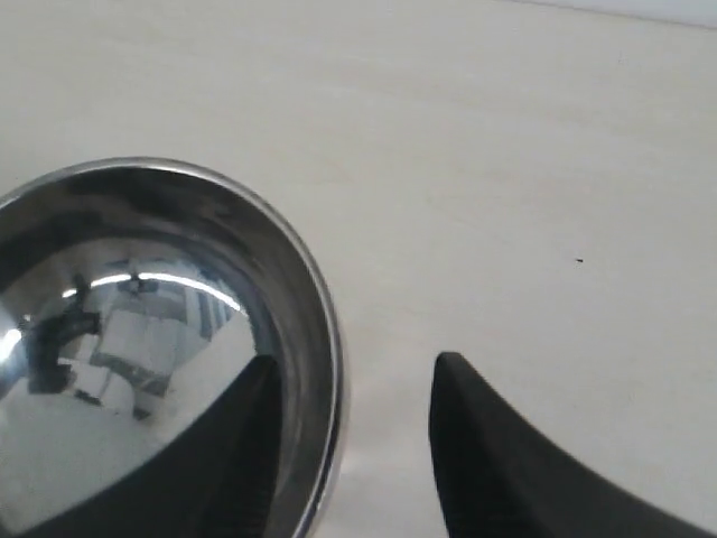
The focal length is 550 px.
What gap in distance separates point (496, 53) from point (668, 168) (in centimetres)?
8.4

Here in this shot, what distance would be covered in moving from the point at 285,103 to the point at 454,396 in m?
0.18

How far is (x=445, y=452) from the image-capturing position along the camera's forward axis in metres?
0.10

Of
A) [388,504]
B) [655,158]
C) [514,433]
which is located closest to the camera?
[514,433]

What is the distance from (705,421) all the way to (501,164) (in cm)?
11.3

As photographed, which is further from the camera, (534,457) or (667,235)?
(667,235)

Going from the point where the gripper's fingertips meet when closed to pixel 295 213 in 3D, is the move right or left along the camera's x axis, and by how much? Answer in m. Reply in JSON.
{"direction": "left", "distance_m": 0.025}

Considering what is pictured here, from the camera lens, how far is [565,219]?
0.689ft

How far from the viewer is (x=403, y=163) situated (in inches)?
8.97

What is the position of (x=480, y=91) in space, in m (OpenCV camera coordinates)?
(0.052, -0.066, 0.235)

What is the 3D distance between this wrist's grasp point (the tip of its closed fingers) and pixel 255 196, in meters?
0.07

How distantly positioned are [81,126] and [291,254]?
0.16 m

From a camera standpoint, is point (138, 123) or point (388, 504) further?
point (138, 123)

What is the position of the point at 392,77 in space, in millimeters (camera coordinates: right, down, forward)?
(16, -74, 243)

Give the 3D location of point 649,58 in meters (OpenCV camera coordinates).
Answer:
(0.120, -0.077, 0.229)

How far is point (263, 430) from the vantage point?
0.10 m

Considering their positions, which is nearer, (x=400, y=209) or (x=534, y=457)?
(x=534, y=457)

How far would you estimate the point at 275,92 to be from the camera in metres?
0.25

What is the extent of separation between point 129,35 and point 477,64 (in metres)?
0.17

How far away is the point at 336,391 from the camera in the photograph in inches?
5.57

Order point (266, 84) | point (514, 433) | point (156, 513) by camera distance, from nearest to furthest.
point (156, 513) → point (514, 433) → point (266, 84)

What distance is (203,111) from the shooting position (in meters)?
0.25

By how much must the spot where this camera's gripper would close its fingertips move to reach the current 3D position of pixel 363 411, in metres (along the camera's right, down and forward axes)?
(0.003, 0.026, 0.074)

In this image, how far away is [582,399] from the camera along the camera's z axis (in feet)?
0.61

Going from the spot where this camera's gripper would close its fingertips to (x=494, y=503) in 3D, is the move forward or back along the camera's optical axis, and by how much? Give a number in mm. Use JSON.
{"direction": "back", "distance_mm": 45}

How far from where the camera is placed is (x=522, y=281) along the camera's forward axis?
20.4cm

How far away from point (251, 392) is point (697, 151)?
197 millimetres
